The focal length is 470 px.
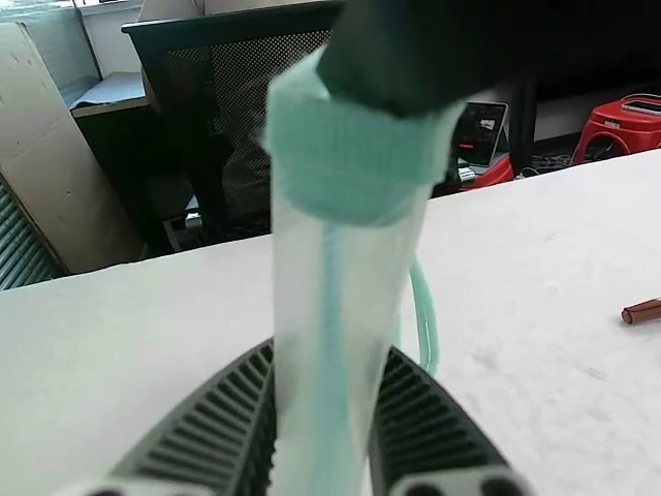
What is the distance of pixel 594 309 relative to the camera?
335 mm

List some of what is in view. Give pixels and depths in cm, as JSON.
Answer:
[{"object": "pouch", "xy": [332, 300], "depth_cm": 9.6}]

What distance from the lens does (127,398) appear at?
33.0 centimetres

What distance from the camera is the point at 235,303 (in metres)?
0.410

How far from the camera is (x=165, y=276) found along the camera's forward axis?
1.535 ft

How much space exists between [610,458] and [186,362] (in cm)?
27.8

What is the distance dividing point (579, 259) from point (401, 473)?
0.357 meters

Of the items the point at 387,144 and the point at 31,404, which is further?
the point at 31,404

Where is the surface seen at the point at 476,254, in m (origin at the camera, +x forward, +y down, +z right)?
(0.418, 0.006, 0.129)

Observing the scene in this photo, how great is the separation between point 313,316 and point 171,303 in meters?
0.358

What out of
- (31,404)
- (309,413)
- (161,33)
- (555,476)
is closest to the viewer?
(309,413)

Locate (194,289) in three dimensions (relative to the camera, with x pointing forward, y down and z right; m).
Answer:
(0.438, 0.039, -0.129)

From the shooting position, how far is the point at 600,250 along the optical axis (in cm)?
39.5

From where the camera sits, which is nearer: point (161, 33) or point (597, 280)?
point (597, 280)

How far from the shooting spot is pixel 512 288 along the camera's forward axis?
14.52 inches

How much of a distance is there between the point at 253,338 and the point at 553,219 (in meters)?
0.303

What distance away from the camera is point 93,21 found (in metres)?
1.832

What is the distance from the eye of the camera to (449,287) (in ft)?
1.255
